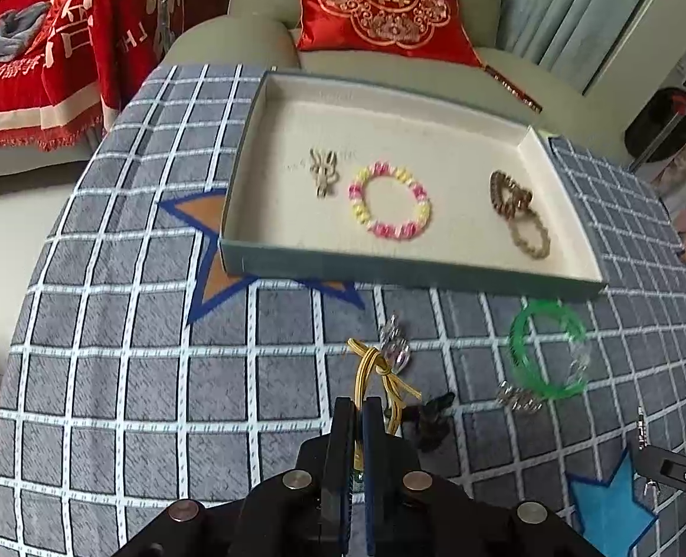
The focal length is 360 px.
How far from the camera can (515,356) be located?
0.221m

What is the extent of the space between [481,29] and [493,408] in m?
1.085

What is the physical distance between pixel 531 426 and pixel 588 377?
0.246ft

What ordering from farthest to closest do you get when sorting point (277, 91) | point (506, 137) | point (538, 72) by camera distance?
point (538, 72) → point (506, 137) → point (277, 91)

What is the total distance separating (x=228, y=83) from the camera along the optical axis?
33.6 cm

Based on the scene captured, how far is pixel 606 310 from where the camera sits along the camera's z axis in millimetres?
270

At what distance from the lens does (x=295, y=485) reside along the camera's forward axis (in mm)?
73

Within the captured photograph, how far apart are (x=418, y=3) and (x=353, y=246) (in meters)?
0.730

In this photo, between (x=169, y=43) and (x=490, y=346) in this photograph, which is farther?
(x=169, y=43)

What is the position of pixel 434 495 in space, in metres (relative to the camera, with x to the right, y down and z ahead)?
(0.020, 0.048, 0.068)

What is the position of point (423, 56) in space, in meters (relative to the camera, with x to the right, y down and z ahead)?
(0.164, -0.481, 0.666)

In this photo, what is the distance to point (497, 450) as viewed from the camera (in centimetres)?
18.9

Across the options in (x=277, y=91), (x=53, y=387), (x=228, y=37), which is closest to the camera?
(x=53, y=387)

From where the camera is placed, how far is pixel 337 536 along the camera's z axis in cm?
6.1

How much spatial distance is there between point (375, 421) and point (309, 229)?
0.543 ft

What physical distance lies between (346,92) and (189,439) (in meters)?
0.319

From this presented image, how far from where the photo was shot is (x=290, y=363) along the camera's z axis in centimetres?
19.8

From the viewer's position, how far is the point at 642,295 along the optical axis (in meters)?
0.295

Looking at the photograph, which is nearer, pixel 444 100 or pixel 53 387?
pixel 53 387

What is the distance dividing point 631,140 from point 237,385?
5.918ft

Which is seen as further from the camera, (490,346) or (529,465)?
(490,346)

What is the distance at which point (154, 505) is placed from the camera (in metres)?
0.143

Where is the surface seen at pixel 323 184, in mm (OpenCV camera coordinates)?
(-14, -70, 263)
